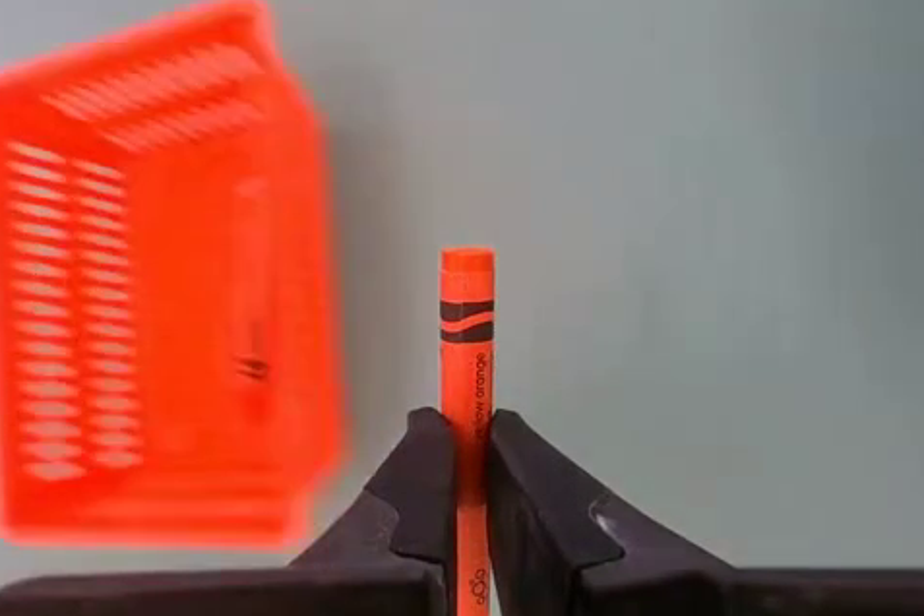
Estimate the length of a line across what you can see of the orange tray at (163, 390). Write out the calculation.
Real span: about 15.4 cm
Edge pixels: (136, 30), (172, 542)
Apparent span = sqrt((172 - 136)^2 + (542 - 30)^2) = 513 px
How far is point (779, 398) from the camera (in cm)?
17.8
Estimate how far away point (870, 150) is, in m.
0.174
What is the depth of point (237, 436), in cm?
23.6
